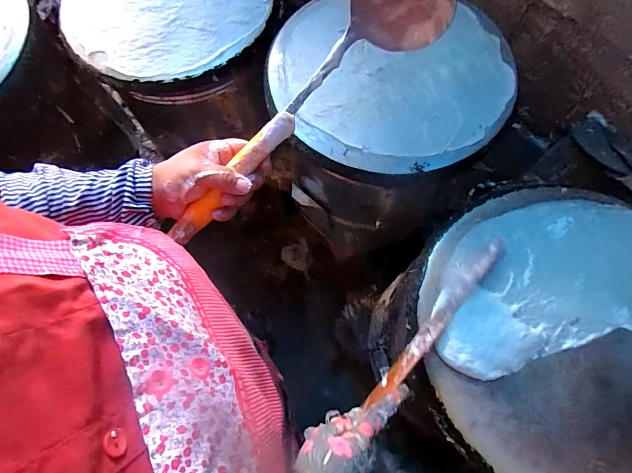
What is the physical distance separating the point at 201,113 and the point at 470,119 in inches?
20.42

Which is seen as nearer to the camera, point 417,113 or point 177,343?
point 177,343

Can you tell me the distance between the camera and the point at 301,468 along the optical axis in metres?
0.36

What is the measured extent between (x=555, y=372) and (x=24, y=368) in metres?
0.51

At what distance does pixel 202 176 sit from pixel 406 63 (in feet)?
1.28

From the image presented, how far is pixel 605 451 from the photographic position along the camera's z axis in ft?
1.43

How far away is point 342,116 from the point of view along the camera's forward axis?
536 millimetres

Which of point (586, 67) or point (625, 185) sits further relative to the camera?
point (586, 67)

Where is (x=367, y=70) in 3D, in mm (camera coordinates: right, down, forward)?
(76, -254, 554)

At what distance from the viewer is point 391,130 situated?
539mm

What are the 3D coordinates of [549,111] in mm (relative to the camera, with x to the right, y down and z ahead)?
(467, -256, 768)

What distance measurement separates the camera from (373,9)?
35.5 cm

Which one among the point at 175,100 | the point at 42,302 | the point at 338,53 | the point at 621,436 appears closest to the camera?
the point at 42,302

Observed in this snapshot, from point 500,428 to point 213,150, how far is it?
0.44m

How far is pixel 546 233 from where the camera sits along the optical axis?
0.49 metres

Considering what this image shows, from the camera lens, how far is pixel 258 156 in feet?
1.19

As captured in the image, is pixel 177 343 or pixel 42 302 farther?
pixel 177 343

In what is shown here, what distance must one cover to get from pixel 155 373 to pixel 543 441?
0.44 meters

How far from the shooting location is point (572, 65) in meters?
0.69

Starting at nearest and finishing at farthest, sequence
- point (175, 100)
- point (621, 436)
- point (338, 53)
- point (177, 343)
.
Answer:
point (177, 343), point (338, 53), point (621, 436), point (175, 100)

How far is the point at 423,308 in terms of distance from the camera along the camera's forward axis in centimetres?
47.3

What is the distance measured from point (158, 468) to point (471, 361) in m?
0.36

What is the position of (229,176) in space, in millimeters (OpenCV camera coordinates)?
(-84, -58, 346)
